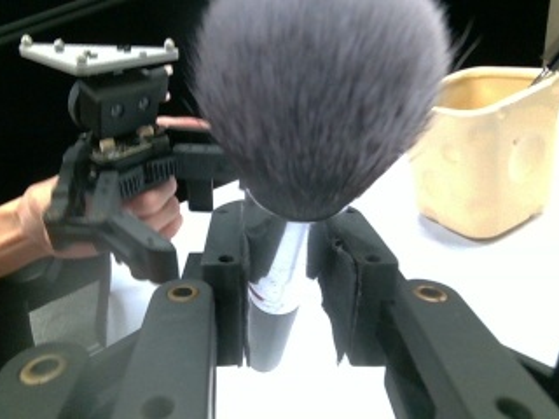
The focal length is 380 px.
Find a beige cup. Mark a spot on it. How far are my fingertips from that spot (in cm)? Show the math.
Where the fingertips would meet: pixel (278, 231), depth ≈ 11.2 cm
Beige cup: pixel (483, 151), depth ≈ 25.1 cm
Forward = object depth − fingertip depth = 25.1 − 11.2 = 13.9 cm
Right of the fingertips ≈ 14.7 cm
Down from the fingertips ≈ -4.5 cm
Straight-line distance = √(forward² + right² + down²) = √(13.9² + 14.7² + (-4.5)²) = 20.7 cm
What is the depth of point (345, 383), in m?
0.229
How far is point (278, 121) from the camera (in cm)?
6.0
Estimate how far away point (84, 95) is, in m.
0.215
